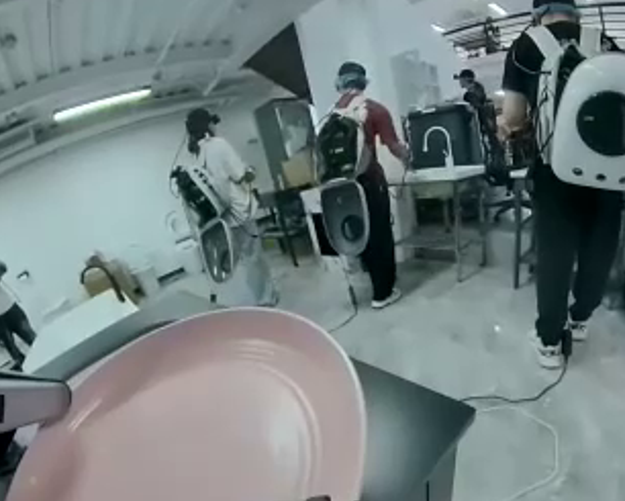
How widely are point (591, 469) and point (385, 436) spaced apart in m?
1.054

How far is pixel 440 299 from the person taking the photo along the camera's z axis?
6.431ft

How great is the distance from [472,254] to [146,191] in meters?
4.478

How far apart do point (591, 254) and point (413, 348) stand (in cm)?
96.6

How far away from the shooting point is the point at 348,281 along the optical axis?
8.469 ft

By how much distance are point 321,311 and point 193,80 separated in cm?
406.1

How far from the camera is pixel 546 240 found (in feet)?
3.448

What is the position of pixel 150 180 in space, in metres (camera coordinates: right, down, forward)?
(-2.428, -1.139, 4.606)

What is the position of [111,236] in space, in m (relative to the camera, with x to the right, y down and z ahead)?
(-2.926, -0.350, 4.271)

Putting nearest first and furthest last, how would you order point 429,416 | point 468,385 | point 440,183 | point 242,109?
point 429,416, point 468,385, point 440,183, point 242,109

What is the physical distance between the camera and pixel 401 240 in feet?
8.871

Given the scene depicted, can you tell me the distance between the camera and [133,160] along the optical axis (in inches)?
175.25

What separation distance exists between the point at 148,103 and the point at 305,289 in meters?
3.738

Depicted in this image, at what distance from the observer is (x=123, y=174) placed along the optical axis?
437.1 cm

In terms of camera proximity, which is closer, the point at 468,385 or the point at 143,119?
the point at 468,385

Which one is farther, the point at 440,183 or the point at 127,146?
the point at 127,146

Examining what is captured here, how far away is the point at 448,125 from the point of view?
8.244ft

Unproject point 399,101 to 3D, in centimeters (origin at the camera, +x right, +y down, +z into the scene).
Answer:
(74.5, -138.0, 277.0)

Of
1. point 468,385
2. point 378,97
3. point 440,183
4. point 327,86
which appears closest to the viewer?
point 468,385

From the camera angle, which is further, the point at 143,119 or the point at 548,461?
the point at 143,119

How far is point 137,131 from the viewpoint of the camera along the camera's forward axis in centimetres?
446.2

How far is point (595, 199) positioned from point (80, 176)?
535.1 cm

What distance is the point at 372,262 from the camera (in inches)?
81.20
